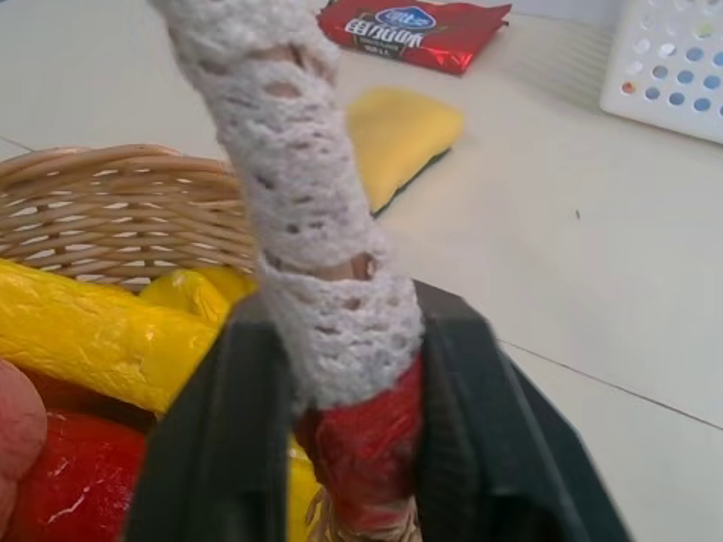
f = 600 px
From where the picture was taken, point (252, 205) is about 65 mm away.
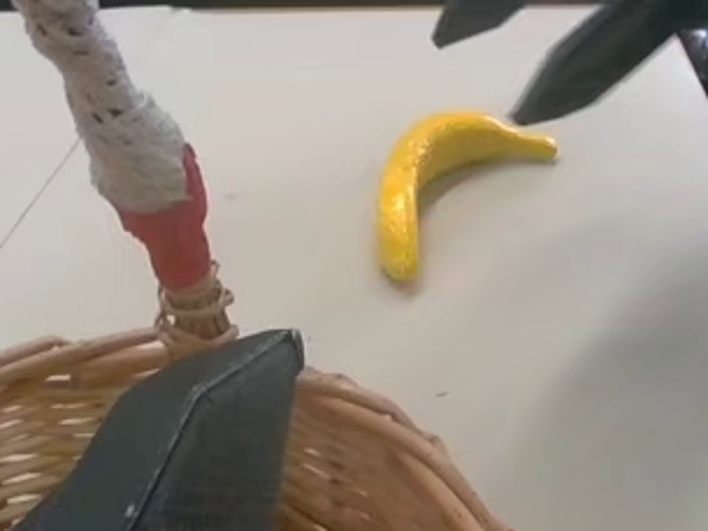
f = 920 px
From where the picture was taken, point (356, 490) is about 252 mm away.
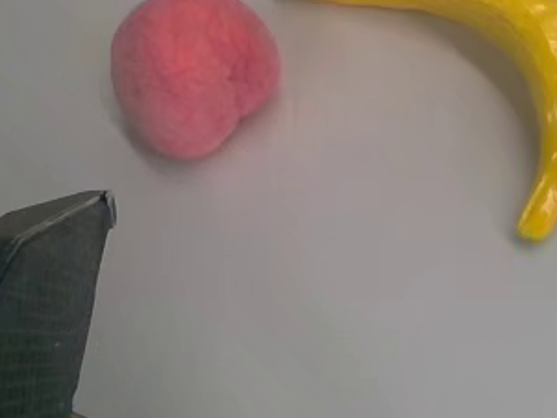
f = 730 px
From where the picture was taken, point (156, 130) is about 262 mm away.
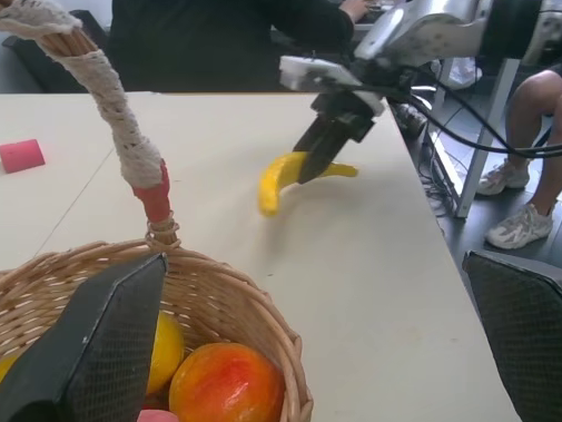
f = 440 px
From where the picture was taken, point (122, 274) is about 81 mm away.
